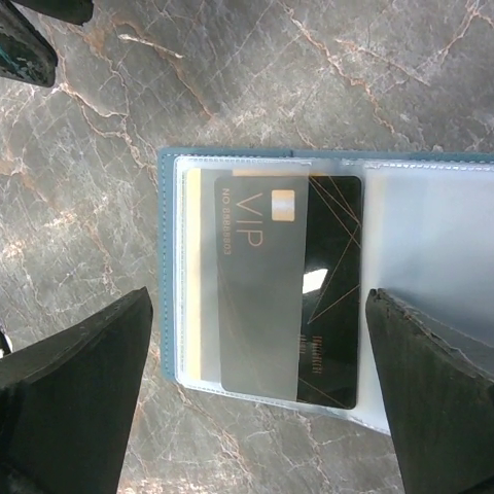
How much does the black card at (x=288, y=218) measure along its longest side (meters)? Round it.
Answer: Approximately 0.08 m.
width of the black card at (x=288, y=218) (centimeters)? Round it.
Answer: Approximately 5 cm.
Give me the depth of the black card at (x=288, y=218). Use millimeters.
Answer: Approximately 158 mm.
